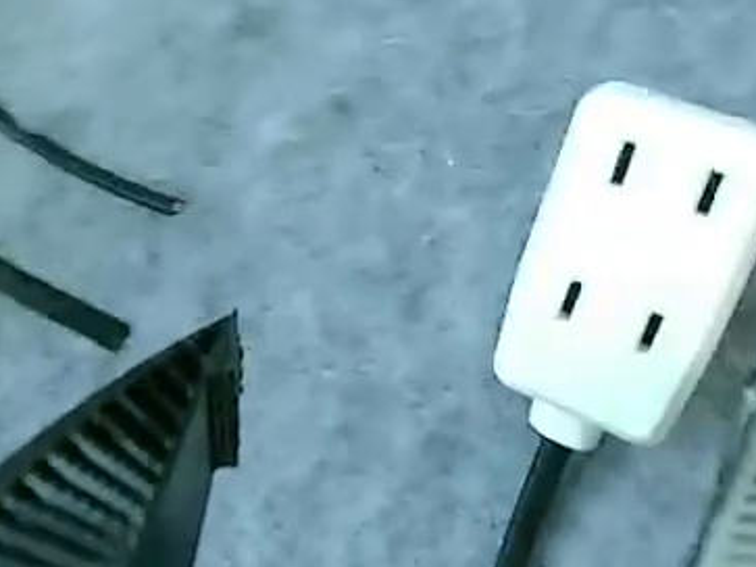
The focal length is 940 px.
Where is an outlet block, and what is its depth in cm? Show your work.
Position in the image: (640, 263)
Edge pixels: (577, 423), (698, 107)
Apparent size = √((698 - 577)² + (423 - 107)²) = 338 px
Physical size ≈ 5.1 cm
Depth = focal length · physical size / apparent size = 940 · 5.1 / 338 = 14.2 cm
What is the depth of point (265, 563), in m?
0.195
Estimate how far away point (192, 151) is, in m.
0.188
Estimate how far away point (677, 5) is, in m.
0.145
